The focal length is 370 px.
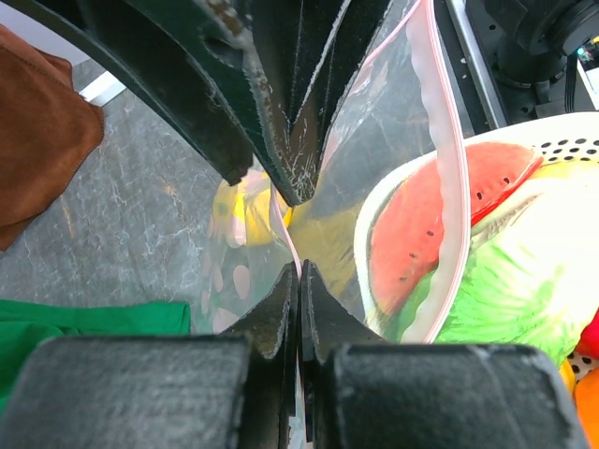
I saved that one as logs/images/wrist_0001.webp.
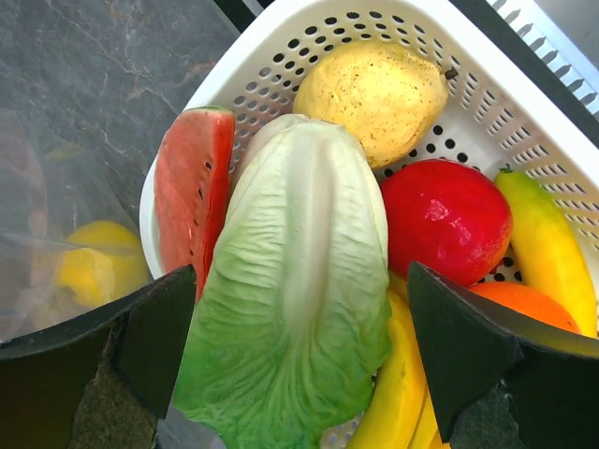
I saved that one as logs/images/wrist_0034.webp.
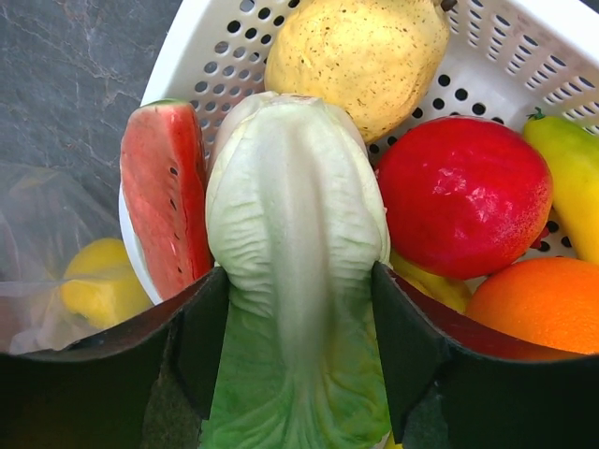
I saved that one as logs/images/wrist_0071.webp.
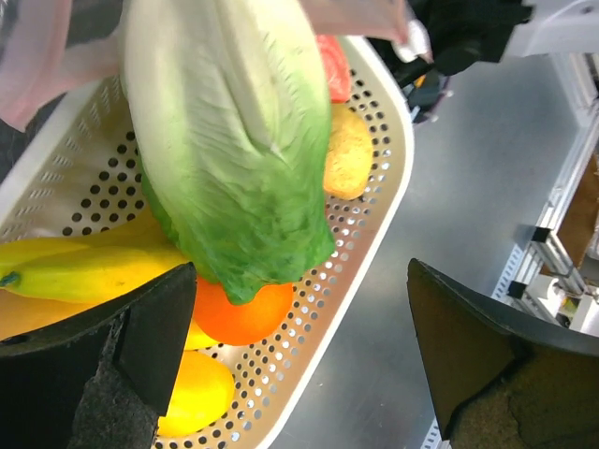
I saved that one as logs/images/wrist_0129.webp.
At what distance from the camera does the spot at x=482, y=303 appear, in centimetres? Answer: Around 9.9 centimetres.
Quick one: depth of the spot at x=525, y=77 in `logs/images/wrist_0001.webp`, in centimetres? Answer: It's 34.7 centimetres away.
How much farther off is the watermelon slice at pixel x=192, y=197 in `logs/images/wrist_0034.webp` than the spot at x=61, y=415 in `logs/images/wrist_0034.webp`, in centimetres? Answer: Around 13.4 centimetres deeper.
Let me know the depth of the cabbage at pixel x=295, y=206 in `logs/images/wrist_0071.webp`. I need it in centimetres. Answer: About 11.8 centimetres.
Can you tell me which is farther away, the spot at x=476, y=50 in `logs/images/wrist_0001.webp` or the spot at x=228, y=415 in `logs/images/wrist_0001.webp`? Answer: The spot at x=476, y=50 in `logs/images/wrist_0001.webp` is further.
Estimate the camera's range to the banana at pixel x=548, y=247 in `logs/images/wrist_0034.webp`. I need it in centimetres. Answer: The camera is 19.7 centimetres from the banana at pixel x=548, y=247 in `logs/images/wrist_0034.webp`.
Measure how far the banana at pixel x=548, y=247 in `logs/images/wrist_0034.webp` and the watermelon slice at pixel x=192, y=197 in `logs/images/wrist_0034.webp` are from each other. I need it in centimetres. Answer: Somewhere around 19.6 centimetres.
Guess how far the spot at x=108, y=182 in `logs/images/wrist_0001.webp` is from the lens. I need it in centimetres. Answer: Close to 51.5 centimetres.
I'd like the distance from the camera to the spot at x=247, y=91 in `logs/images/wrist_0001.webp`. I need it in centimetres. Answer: Roughly 8.3 centimetres from the viewpoint.
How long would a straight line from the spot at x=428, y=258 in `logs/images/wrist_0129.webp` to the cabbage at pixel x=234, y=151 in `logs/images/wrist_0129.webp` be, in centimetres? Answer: Approximately 41.3 centimetres.
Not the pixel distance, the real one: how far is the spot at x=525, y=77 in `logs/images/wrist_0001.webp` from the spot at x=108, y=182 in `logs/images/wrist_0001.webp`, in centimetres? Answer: It comes to 52.3 centimetres.
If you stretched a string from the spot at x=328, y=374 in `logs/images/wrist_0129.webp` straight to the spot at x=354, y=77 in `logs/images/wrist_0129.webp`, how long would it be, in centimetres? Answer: The distance is about 32.8 centimetres.
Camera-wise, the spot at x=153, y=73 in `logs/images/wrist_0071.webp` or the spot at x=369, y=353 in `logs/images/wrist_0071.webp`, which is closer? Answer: The spot at x=369, y=353 in `logs/images/wrist_0071.webp` is closest.
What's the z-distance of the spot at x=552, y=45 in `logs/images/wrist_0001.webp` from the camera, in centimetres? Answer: That's 27.0 centimetres.
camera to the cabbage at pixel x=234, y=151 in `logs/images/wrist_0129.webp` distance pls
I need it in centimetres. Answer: I'd estimate 15.4 centimetres.
